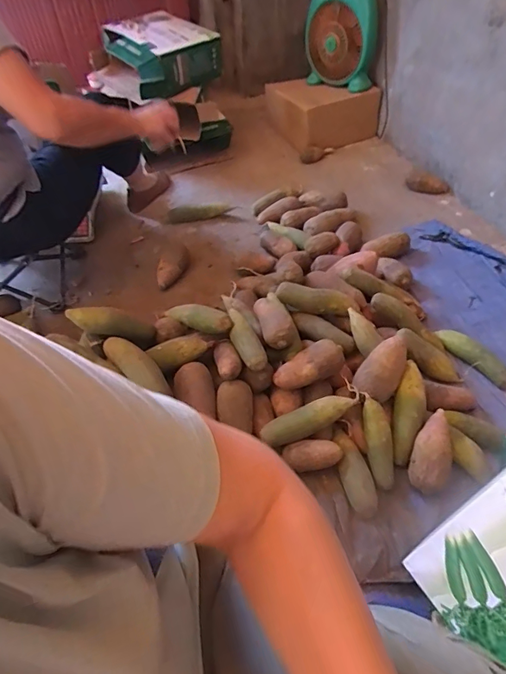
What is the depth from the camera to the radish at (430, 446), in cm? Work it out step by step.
Opposite edges: (444, 412), (423, 493)
Physical size parallel to the image plane ≈ 16.9 cm
Apparent size = √((444 - 423)² + (493 - 412)²) = 84 px
Focal length ≈ 430 px
Depth = focal length · physical size / apparent size = 430 · 16.9 / 84 = 86.5 cm
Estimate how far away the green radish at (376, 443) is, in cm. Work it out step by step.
Opposite edges: (372, 398), (385, 490)
Physical size parallel to the image plane ≈ 19.0 cm
Apparent size = √((385 - 372)² + (490 - 398)²) = 93 px
Depth = focal length · physical size / apparent size = 430 · 19.0 / 93 = 87.8 cm
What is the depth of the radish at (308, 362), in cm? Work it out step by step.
Opposite edges: (274, 383), (342, 349)
Physical size parallel to the image plane ≈ 16.6 cm
Apparent size = √((342 - 274)² + (383 - 349)²) = 76 px
Depth = focal length · physical size / apparent size = 430 · 16.6 / 76 = 93.9 cm
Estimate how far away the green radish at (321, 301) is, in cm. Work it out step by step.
Opposite edges: (274, 293), (358, 307)
Physical size parallel to the image plane ≈ 20.7 cm
Apparent size = √((358 - 274)² + (307 - 293)²) = 85 px
Depth = focal length · physical size / apparent size = 430 · 20.7 / 85 = 104.7 cm
